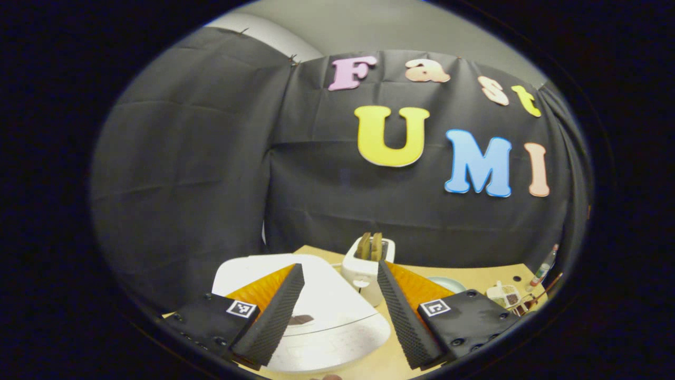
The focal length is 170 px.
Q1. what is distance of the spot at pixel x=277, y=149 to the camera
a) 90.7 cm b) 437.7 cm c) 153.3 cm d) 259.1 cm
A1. a

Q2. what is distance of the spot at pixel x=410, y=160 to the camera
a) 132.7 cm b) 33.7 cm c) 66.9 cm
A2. c

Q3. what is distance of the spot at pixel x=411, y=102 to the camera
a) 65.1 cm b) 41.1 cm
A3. a

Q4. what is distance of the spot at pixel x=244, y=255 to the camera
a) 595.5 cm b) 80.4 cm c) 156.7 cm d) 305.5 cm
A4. b

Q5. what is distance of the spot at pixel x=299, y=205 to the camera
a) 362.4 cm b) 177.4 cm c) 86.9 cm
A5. c

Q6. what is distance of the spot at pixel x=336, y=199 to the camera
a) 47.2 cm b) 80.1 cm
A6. b

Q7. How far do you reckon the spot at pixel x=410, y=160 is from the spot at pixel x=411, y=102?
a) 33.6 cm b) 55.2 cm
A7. a

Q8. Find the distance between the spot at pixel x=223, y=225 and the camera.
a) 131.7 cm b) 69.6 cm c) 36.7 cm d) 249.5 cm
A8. b

